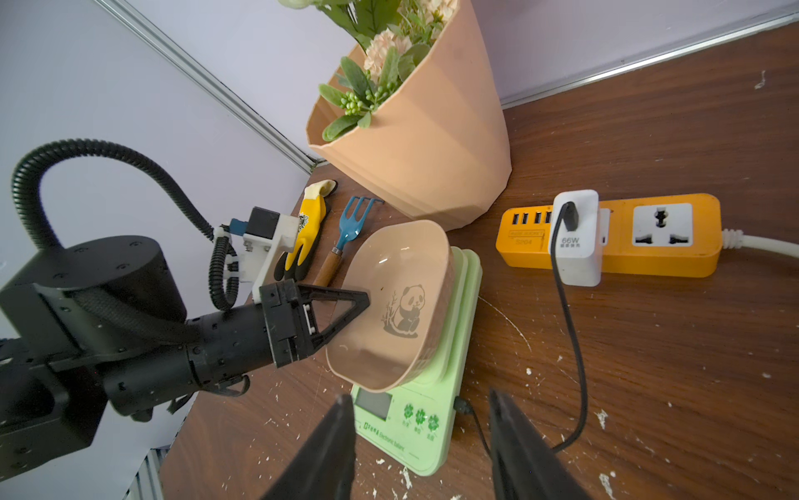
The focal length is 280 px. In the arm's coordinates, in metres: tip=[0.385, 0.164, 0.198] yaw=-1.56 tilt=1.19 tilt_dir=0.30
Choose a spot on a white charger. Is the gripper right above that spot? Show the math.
White charger: at (577, 242)
Spot straight below the gripper: (550, 448)
Error right in the image ~ 0.065 m
Error up in the image ~ 0.101 m
Image right, in the arm's axes = (cos(yaw), sin(yaw)) = (cos(-1.56), sin(-1.56)) = (0.011, -1.000)
Image up, in the arm's axes = (-sin(yaw), cos(yaw)) = (1.000, 0.011)
Move = error right * image right + error up * image up = 0.065 * (0.011, -1.000) + 0.101 * (1.000, 0.011) = (0.102, -0.064) m
New position = tip + move = (0.385, 0.164) + (0.102, -0.064) = (0.487, 0.100) m
Distance to move = sqrt(0.102**2 + (-0.064)**2) = 0.120 m
Lined up (within 0.02 m)? 0.120 >= 0.02, so no
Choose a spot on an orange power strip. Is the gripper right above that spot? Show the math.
Orange power strip: at (618, 259)
Spot straight below the gripper: (550, 448)
Error right in the image ~ 0.087 m
Error up in the image ~ 0.110 m
Image right, in the arm's axes = (cos(yaw), sin(yaw)) = (cos(-1.56), sin(-1.56)) = (0.011, -1.000)
Image up, in the arm's axes = (-sin(yaw), cos(yaw)) = (1.000, 0.011)
Move = error right * image right + error up * image up = 0.087 * (0.011, -1.000) + 0.110 * (1.000, 0.011) = (0.111, -0.086) m
New position = tip + move = (0.385, 0.164) + (0.111, -0.086) = (0.496, 0.078) m
Distance to move = sqrt(0.111**2 + (-0.086)**2) = 0.140 m
Lined up (within 0.02 m)? 0.140 >= 0.02, so no
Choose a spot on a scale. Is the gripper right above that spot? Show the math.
Scale: at (415, 426)
Spot straight below the gripper: (550, 448)
Error right in the image ~ -0.093 m
Error up in the image ~ 0.014 m
Image right, in the arm's axes = (cos(yaw), sin(yaw)) = (cos(-1.56), sin(-1.56)) = (0.011, -1.000)
Image up, in the arm's axes = (-sin(yaw), cos(yaw)) = (1.000, 0.011)
Move = error right * image right + error up * image up = -0.093 * (0.011, -1.000) + 0.014 * (1.000, 0.011) = (0.013, 0.093) m
New position = tip + move = (0.385, 0.164) + (0.013, 0.093) = (0.398, 0.257) m
Distance to move = sqrt(0.013**2 + 0.093**2) = 0.094 m
Lined up (within 0.02 m)? 0.094 >= 0.02, so no
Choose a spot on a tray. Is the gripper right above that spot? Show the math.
Tray: at (398, 311)
Spot straight below the gripper: (550, 448)
Error right in the image ~ -0.109 m
Error up in the image ~ 0.112 m
Image right, in the arm's axes = (cos(yaw), sin(yaw)) = (cos(-1.56), sin(-1.56)) = (0.011, -1.000)
Image up, in the arm's axes = (-sin(yaw), cos(yaw)) = (1.000, 0.011)
Move = error right * image right + error up * image up = -0.109 * (0.011, -1.000) + 0.112 * (1.000, 0.011) = (0.111, 0.110) m
New position = tip + move = (0.385, 0.164) + (0.111, 0.110) = (0.496, 0.274) m
Distance to move = sqrt(0.111**2 + 0.110**2) = 0.156 m
Lined up (within 0.02 m)? 0.156 >= 0.02, so no
